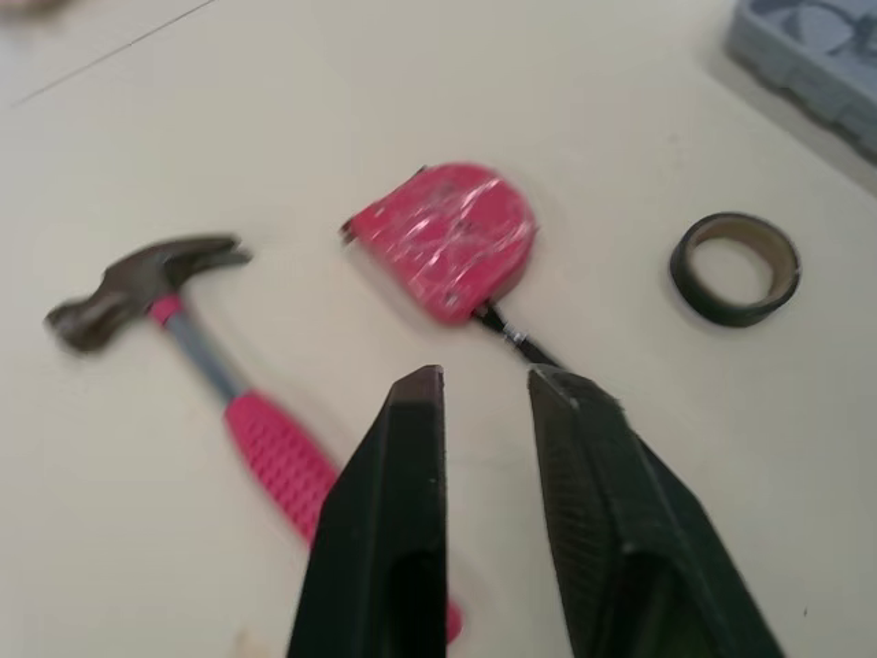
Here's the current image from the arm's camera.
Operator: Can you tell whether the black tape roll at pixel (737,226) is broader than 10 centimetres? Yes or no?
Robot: No
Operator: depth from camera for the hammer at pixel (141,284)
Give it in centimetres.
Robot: Around 20.6 centimetres
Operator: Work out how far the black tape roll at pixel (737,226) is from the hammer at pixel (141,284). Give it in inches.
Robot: Around 9.0 inches
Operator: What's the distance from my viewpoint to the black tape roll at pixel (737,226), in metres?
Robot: Around 0.205 metres
